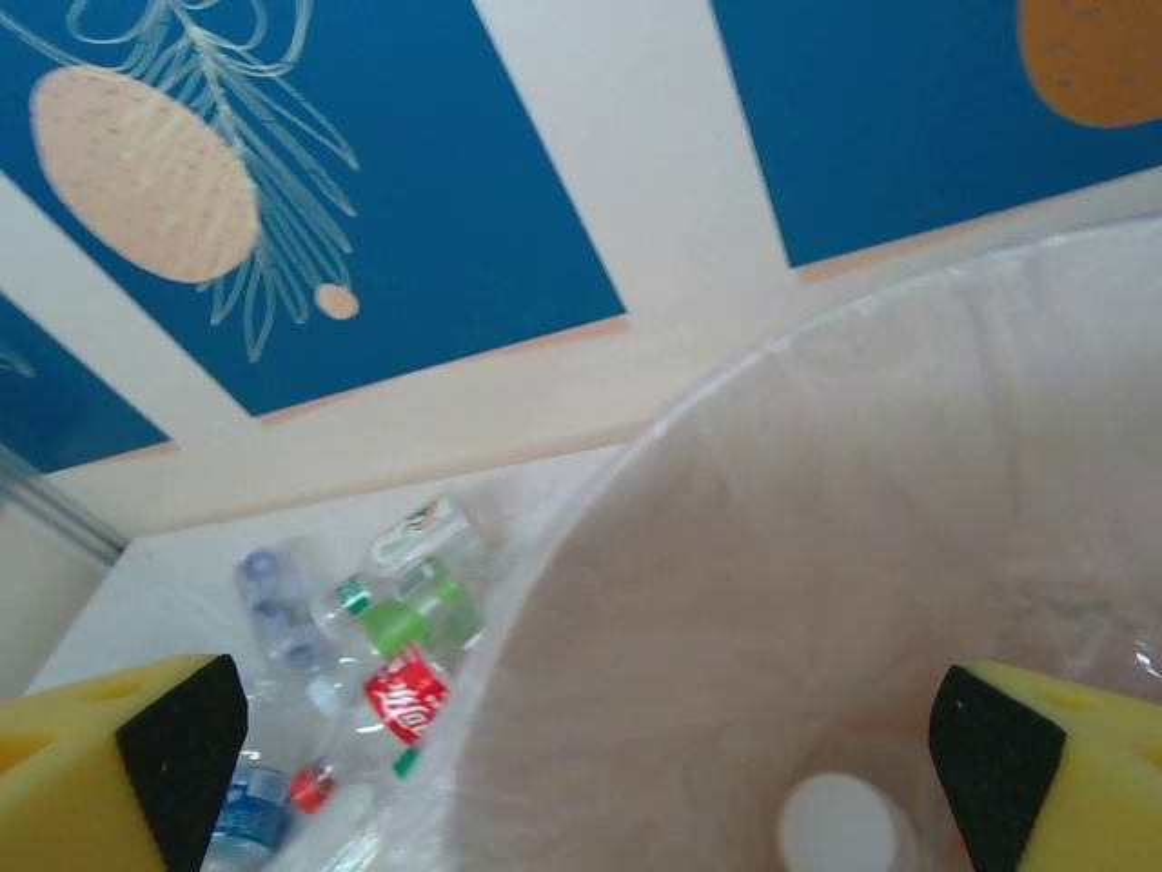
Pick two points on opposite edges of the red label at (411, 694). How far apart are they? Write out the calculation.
Real size ≈ 4.6 cm
Edge pixels: (381, 719), (436, 675)
Size in the image = √((436 - 381)² + (719 - 675)²) = 70 px
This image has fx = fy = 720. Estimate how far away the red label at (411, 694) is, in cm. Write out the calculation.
Distance = focal length · real size / size in the image = 720 · 4.6 / 70 = 47.3 cm
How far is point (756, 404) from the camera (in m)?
0.197
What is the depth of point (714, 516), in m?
0.207
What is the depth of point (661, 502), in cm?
19.2
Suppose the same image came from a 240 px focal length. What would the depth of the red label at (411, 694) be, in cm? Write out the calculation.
Distance = focal length · real size / size in the image = 240 · 4.6 / 70 = 15.8 cm
